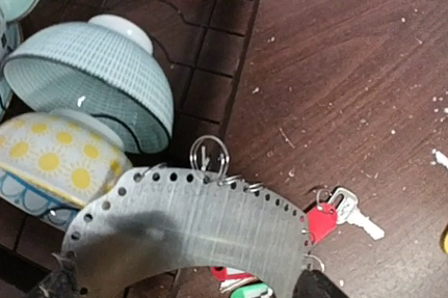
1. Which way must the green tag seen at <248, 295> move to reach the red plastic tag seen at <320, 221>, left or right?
right
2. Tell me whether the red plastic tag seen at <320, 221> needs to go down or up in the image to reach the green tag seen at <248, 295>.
down
